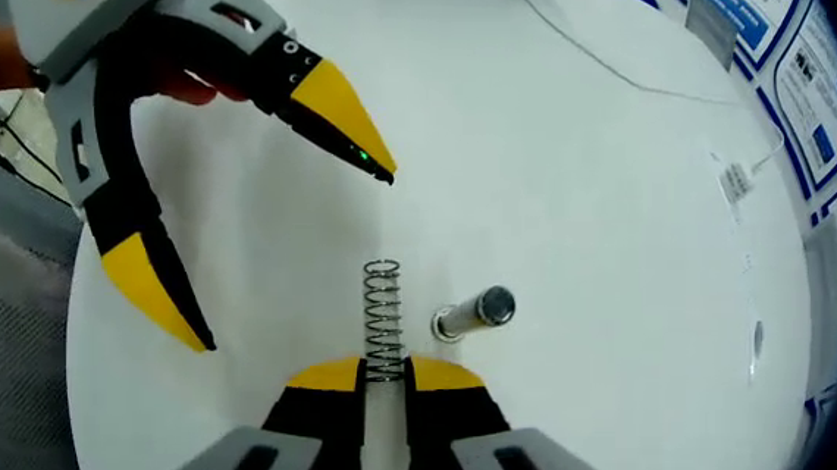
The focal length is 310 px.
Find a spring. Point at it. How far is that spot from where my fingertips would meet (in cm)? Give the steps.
Where the fingertips would meet: at (395, 352), depth ~ 12.5 cm
Spring: at (382, 273), depth ~ 13.7 cm
Forward = object depth - fingertip depth = 13.7 - 12.5 = 1.2 cm
Right of the fingertips ~ -0.6 cm
Down from the fingertips ~ -3.3 cm
Total distance = sqrt(forward**2 + right**2 + down**2) = sqrt(1.2**2 + (-0.6)**2 + (-3.3)**2) = 3.6 cm
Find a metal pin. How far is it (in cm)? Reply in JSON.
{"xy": [489, 310], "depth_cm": 7.6}
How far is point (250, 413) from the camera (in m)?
0.11
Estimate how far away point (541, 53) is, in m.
0.22
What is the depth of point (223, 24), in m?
0.09
